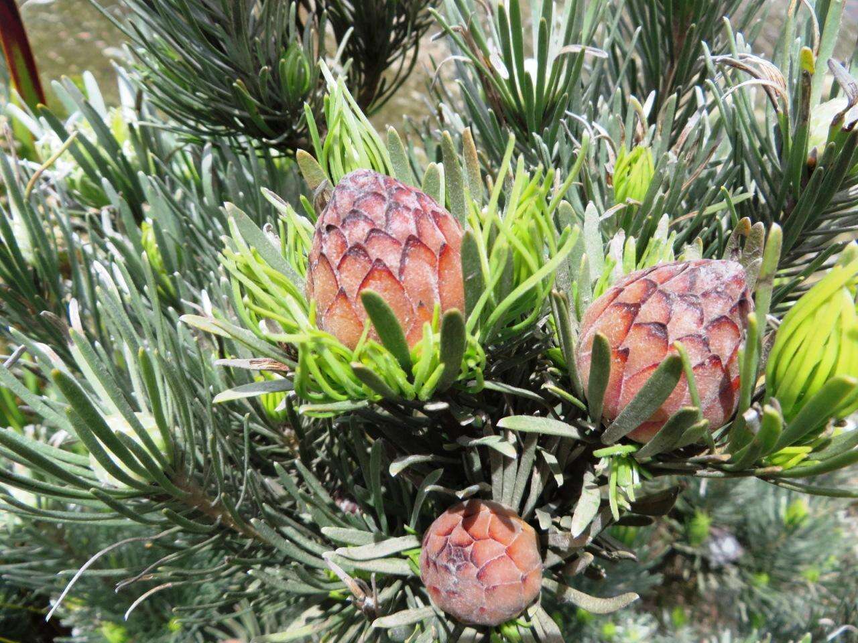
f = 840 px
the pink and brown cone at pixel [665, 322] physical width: 0.04 metres
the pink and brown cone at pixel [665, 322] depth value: 0.19 metres
